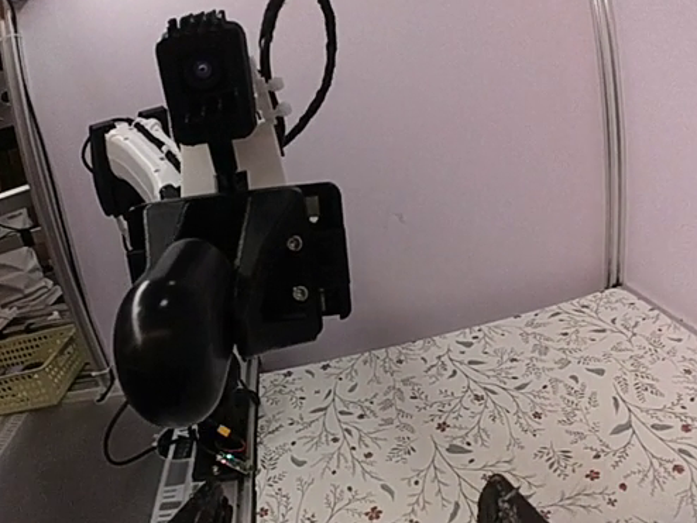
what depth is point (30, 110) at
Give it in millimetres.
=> approx. 645 millimetres
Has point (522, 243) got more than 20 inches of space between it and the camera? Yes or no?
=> yes
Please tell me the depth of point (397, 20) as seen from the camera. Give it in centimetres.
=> approx. 70.2 centimetres
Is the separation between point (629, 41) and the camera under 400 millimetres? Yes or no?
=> no
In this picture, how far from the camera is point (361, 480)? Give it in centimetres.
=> approx. 52.9 centimetres
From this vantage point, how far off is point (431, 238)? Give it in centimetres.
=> approx. 83.1 centimetres
